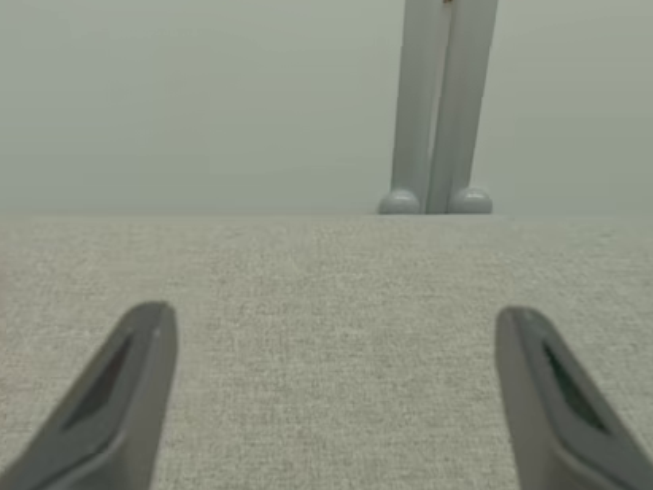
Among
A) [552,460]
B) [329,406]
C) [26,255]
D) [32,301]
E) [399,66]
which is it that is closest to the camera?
[552,460]

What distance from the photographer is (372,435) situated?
0.245 m

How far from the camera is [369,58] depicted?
666 mm

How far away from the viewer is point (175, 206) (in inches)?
27.82

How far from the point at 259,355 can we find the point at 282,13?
0.426 meters

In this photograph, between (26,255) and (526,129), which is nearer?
(26,255)

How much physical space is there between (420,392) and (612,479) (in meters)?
0.188

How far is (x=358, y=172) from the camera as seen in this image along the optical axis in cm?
71.5

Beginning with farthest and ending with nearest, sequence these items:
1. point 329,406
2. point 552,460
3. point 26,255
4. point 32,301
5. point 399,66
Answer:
1. point 399,66
2. point 26,255
3. point 32,301
4. point 329,406
5. point 552,460

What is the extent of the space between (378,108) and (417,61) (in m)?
0.051

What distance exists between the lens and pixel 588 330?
0.992 ft

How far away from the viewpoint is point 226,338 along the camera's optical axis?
0.948 feet

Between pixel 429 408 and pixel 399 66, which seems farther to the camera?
pixel 399 66

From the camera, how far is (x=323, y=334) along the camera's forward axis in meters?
0.292

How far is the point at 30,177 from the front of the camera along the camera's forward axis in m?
0.683

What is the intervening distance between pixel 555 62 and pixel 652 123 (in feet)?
0.379

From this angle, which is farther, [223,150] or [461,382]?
[223,150]

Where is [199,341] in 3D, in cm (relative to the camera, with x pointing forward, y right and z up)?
(28.7, -4.7, -3.6)

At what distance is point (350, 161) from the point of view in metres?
0.708

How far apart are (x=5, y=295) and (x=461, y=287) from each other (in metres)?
0.190

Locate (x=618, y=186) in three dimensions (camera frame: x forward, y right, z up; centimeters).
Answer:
(74.9, 28.0, 5.5)

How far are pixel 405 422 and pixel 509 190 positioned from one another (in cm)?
52.4

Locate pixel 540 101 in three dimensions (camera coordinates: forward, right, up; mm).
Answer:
(702, 191, 128)
